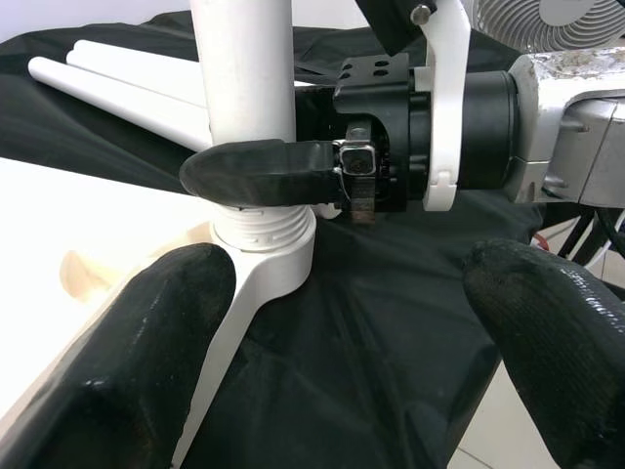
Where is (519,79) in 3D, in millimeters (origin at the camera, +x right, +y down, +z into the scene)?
(71, -55, 140)

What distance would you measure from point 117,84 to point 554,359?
376 mm

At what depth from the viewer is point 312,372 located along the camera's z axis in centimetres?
18.1

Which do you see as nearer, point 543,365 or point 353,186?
point 543,365

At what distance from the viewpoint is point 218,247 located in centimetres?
10.0

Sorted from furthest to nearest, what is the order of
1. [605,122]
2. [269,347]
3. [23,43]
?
[23,43] → [269,347] → [605,122]

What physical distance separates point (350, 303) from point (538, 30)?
0.563 metres

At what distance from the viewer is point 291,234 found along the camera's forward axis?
0.640 ft

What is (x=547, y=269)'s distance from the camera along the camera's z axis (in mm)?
73

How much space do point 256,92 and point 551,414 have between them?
0.135 meters

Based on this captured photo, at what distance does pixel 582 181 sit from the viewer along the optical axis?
13.9cm

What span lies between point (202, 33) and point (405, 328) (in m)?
0.162

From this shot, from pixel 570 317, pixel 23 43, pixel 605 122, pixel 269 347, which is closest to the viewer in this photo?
pixel 570 317

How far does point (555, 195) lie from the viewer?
0.146 meters

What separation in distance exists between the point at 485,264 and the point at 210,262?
6.3cm

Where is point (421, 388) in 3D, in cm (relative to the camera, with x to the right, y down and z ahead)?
(4.6, 6.9, 17.6)

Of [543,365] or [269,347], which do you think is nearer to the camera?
[543,365]

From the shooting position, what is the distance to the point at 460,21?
0.404 feet

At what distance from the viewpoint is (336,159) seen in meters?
0.144

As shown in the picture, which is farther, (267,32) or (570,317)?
(267,32)

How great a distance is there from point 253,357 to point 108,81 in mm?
294

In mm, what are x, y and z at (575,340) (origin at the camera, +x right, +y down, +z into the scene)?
(42, 17, 64)

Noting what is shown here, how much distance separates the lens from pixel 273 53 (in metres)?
0.146
